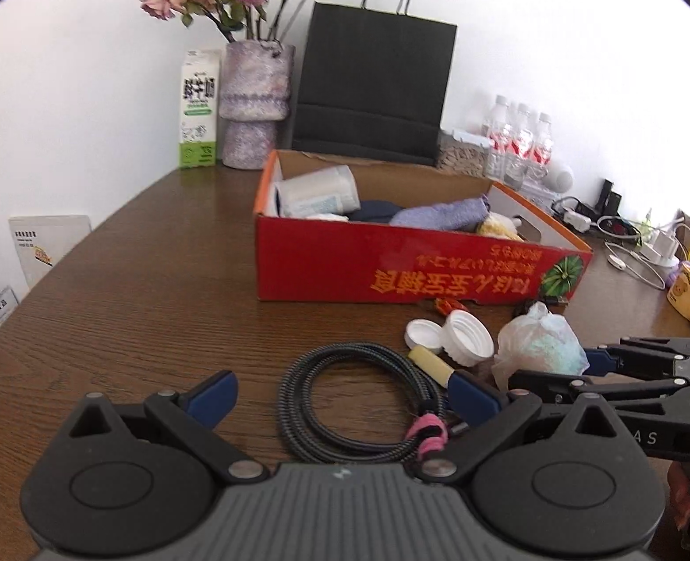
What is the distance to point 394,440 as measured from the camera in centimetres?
16.5

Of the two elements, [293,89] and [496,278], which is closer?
[496,278]

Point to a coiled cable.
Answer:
(362, 400)

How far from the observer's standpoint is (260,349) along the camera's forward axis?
0.211 m

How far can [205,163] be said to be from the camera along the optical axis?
0.570m

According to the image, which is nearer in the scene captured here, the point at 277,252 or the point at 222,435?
the point at 222,435

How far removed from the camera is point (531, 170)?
25.09 inches

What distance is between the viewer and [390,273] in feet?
0.822

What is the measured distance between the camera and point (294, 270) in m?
0.238

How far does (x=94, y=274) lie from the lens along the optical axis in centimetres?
24.9

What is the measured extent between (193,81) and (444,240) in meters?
0.540

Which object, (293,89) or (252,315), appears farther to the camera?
(293,89)

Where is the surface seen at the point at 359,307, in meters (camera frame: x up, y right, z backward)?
(-0.022, 0.012, -0.263)

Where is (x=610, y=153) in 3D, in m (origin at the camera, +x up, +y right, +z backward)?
(0.362, 0.739, -0.647)

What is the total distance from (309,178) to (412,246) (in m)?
0.187

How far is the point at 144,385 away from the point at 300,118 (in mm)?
501

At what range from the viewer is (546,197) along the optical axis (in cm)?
57.9

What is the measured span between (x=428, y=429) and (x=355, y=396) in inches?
2.08
